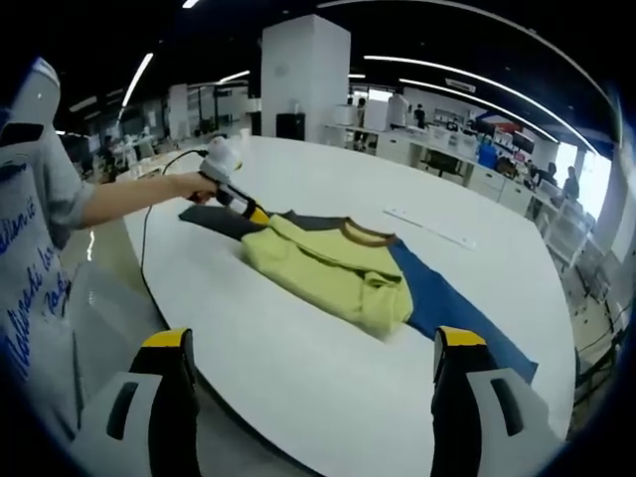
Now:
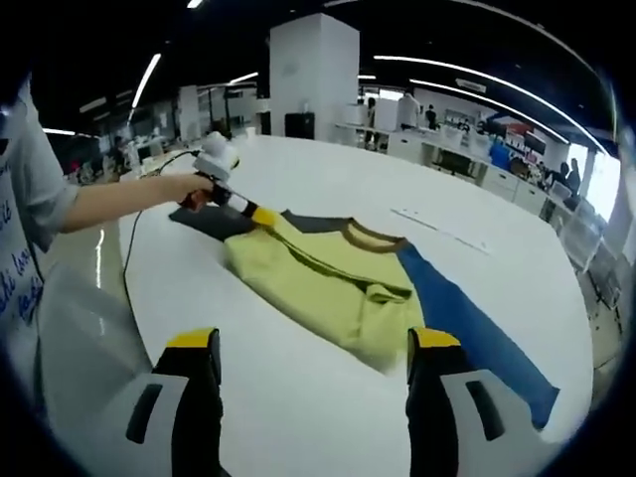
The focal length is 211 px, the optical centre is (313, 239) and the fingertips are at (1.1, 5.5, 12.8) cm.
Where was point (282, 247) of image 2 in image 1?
[291, 244]
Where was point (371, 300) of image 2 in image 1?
[368, 284]
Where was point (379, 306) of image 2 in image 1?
[375, 289]
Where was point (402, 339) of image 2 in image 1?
[397, 314]
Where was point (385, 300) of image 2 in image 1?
[380, 284]
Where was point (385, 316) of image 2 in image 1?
[380, 297]
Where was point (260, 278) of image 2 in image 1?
[275, 269]
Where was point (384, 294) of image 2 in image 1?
[379, 280]
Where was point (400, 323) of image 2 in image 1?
[393, 302]
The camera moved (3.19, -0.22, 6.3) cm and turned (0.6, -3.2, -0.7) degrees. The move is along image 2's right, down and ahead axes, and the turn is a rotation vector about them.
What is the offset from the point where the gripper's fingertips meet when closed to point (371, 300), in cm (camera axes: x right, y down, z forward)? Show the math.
In image 1: (368, 284)
Lens distortion: too large to triangulate
Estimated depth ~ 27.6 cm
Right of the camera ~ 7.9 cm
Down from the camera ~ 8.4 cm
Offset = (right, down, depth) - fingertips = (7.9, 8.4, 27.6) - (1.1, 5.5, 12.8) = (6.8, 2.9, 14.8) cm
Between the fingers? no
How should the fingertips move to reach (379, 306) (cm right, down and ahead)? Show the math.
In image 1: (375, 289)
Lens distortion: too large to triangulate
Estimated depth ~ 26.5 cm
Right of the camera ~ 8.8 cm
Down from the camera ~ 9.0 cm
Offset = (right, down, depth) - fingertips = (8.8, 9.0, 26.5) - (1.1, 5.5, 12.8) = (7.7, 3.5, 13.7) cm
Between the fingers? no
